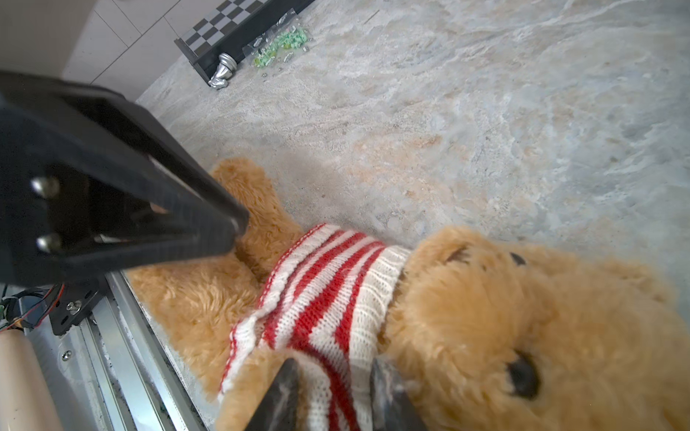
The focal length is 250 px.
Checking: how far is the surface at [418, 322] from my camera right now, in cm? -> 9 centimeters.
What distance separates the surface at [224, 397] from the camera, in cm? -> 9 centimeters.
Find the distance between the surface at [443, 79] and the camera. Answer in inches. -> 12 inches.
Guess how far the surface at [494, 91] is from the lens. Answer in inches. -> 11 inches.
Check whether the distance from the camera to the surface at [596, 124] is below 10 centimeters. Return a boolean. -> False
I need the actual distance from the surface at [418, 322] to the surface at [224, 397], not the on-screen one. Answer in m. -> 0.08 meters.
